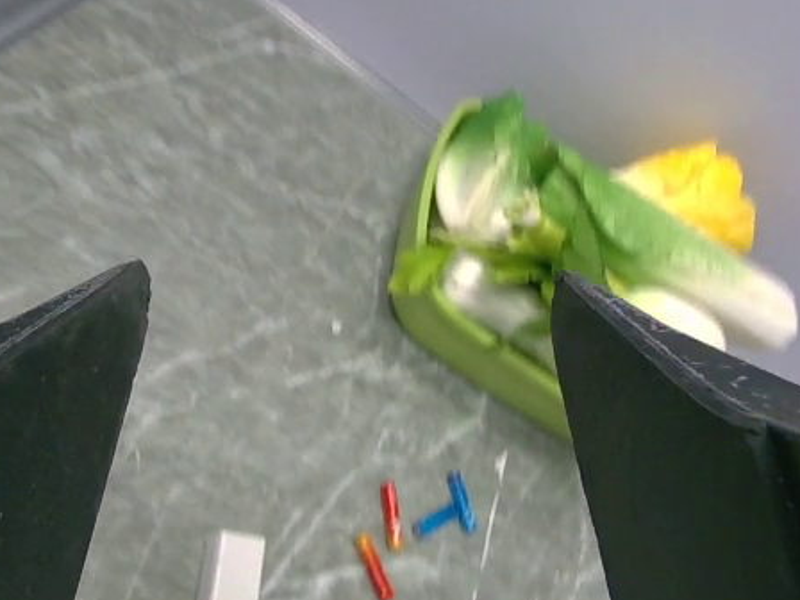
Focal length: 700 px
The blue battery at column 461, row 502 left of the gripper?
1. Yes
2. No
2
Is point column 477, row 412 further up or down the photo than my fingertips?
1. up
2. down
2
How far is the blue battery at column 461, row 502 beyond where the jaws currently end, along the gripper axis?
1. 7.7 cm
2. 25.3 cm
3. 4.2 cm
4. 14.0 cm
1
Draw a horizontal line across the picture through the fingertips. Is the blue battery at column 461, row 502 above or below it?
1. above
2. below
2
